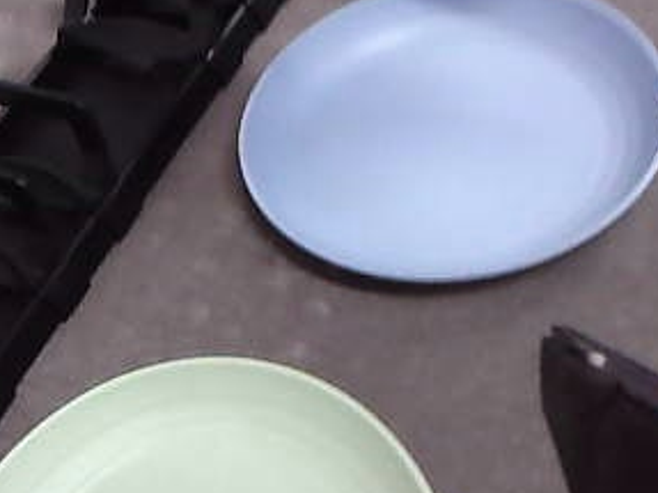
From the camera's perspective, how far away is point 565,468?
0.125m

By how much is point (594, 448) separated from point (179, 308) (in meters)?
0.382

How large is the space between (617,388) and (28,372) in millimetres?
403

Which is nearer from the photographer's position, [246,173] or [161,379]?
[161,379]

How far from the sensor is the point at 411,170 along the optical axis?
0.512 meters

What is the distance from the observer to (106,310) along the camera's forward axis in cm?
49.3

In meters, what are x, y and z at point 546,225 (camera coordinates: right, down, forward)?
(0.095, -0.010, 0.479)

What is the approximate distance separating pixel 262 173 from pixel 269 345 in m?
0.090

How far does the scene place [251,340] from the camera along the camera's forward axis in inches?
18.49

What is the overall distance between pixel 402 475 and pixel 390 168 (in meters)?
0.169

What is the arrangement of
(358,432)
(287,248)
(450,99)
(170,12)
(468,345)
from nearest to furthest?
(358,432) < (468,345) < (287,248) < (450,99) < (170,12)

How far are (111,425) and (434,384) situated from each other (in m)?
0.135

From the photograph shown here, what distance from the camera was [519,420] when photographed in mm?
425

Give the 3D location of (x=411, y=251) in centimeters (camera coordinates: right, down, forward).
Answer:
(3.7, 0.2, 48.1)

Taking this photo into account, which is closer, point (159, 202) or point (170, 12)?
point (159, 202)

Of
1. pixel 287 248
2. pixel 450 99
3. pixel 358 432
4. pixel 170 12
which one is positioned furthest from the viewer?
pixel 170 12

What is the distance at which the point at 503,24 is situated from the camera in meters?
0.549

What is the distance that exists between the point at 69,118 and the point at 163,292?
95 mm

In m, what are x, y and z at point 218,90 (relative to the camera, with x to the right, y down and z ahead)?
(-0.060, -0.086, 0.571)

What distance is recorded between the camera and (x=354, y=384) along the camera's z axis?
448 millimetres

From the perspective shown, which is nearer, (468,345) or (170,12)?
(468,345)

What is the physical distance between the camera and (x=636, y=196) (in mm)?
462

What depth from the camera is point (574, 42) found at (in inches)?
20.80
